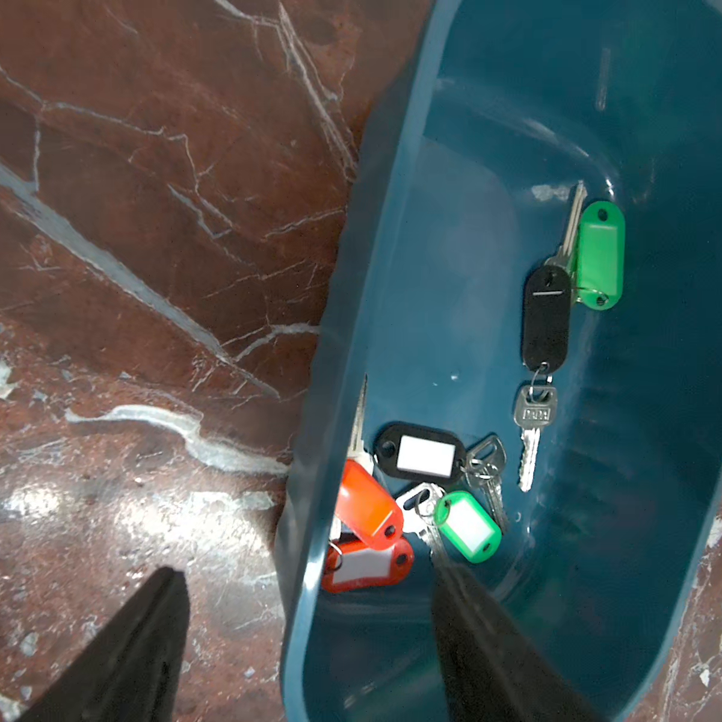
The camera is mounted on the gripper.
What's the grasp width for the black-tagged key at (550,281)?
23 mm
